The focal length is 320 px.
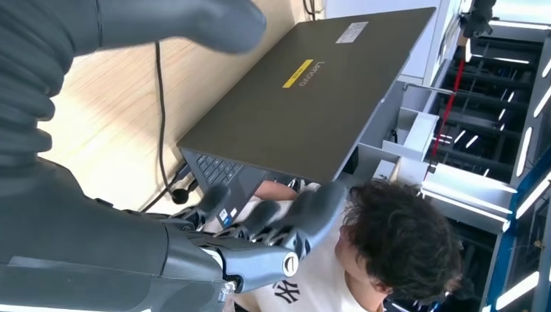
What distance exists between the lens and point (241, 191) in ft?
2.190

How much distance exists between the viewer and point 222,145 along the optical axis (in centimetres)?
41.8

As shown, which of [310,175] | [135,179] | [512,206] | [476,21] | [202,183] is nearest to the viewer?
[310,175]

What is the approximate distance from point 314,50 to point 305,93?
0.417 feet

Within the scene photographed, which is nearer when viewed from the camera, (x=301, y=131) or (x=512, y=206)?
(x=301, y=131)

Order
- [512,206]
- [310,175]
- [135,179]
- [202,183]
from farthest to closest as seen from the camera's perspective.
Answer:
[512,206], [202,183], [135,179], [310,175]

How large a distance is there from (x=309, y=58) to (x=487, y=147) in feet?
19.695

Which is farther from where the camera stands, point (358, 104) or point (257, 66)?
point (257, 66)

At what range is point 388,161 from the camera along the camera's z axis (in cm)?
341.5

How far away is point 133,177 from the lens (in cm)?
41.9

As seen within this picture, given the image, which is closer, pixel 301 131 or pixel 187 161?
pixel 301 131

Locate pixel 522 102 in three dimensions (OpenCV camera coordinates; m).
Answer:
(3.998, -0.863, 5.175)

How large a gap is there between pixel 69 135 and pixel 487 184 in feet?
19.696

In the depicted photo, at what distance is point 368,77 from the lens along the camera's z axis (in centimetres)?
40.8

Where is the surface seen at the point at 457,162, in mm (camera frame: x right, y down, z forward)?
(3177, 117, 5550)

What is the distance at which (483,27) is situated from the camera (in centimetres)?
76.8

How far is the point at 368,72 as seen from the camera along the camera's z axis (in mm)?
416

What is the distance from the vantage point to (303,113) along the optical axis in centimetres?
40.4

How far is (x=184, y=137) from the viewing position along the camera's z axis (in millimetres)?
473

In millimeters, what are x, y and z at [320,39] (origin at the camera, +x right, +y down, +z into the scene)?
(76, -201, 545)

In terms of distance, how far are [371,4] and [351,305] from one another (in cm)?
65.6

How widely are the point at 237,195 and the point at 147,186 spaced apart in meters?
0.237

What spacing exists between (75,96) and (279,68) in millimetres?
304
